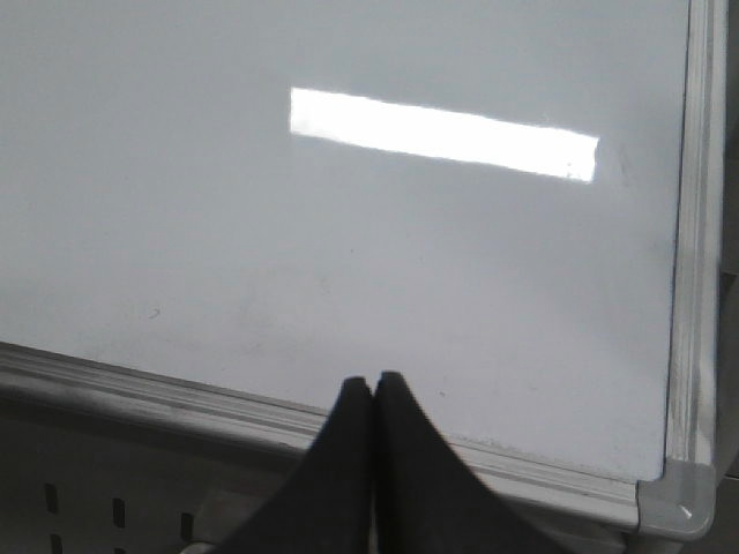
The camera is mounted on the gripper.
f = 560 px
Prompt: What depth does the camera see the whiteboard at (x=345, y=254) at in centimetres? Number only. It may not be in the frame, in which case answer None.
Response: 25.6

